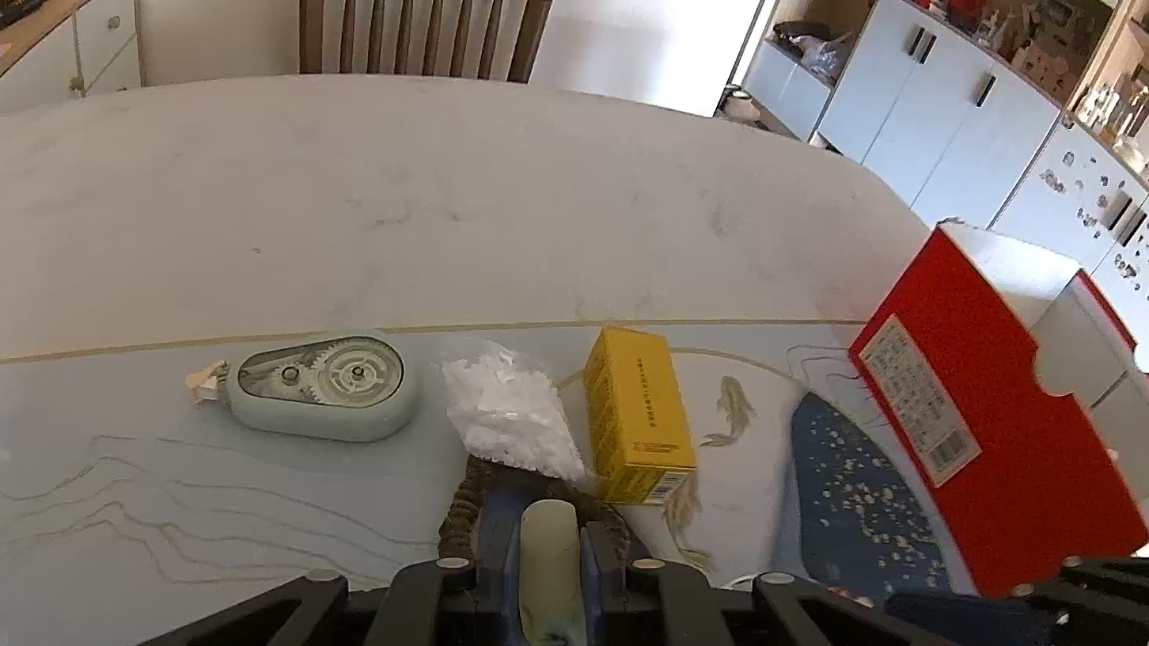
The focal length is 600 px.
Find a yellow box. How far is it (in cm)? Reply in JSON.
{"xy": [637, 416], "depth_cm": 23.1}
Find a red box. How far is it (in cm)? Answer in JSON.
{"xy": [1006, 412], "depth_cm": 23.8}
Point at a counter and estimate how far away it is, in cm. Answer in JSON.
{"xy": [396, 181], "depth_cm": 34.6}
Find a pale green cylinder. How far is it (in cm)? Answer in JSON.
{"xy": [551, 569], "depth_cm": 13.9}
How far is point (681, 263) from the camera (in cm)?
36.1
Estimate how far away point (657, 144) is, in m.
0.464
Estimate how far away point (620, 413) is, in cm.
23.0
